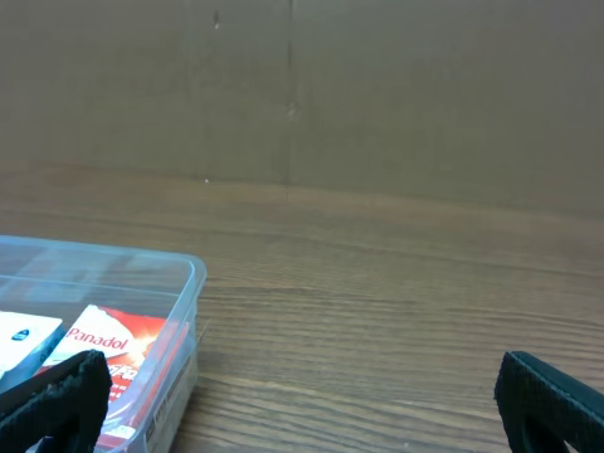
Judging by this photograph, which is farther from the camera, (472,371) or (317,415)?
(472,371)

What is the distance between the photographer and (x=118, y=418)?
17.3 centimetres

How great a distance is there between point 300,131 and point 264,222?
15.0 centimetres

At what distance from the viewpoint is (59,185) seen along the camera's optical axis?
60.4 centimetres

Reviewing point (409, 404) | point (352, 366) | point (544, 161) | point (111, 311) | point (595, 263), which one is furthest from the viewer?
point (544, 161)

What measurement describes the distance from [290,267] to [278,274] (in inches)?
0.72

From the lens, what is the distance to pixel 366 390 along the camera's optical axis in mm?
309

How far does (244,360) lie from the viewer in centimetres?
32.9

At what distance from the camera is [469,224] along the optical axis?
548 millimetres

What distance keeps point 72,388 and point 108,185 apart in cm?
59.2

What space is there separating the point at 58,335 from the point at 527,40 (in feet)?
1.901

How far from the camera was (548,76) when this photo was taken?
50.8cm

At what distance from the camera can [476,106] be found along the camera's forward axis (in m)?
0.537

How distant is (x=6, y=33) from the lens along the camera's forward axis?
57.5cm

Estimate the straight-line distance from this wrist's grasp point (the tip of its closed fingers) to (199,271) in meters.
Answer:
0.186

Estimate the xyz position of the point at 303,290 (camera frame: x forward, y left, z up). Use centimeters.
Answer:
(41.3, -0.2, -6.4)

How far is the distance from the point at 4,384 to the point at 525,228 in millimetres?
576

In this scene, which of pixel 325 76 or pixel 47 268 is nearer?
pixel 47 268

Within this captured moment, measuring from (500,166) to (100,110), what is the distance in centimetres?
59.5

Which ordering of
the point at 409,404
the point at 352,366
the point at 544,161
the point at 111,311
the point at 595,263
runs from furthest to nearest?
1. the point at 544,161
2. the point at 595,263
3. the point at 352,366
4. the point at 409,404
5. the point at 111,311

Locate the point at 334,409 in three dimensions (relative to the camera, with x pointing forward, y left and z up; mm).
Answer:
(293, -23, -132)

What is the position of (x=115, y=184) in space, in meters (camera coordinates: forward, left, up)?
(0.616, 0.284, 0.064)

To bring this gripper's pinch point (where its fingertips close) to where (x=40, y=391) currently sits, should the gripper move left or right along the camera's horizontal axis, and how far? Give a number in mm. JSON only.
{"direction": "left", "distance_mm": 45}

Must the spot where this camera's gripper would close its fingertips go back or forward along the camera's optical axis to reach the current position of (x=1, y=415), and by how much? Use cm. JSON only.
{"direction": "back", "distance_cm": 3.2}

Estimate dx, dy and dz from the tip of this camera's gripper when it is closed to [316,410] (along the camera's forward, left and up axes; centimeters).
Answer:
(19.8, -1.2, -9.8)

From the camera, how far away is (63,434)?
8.2cm

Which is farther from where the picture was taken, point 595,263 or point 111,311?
point 595,263
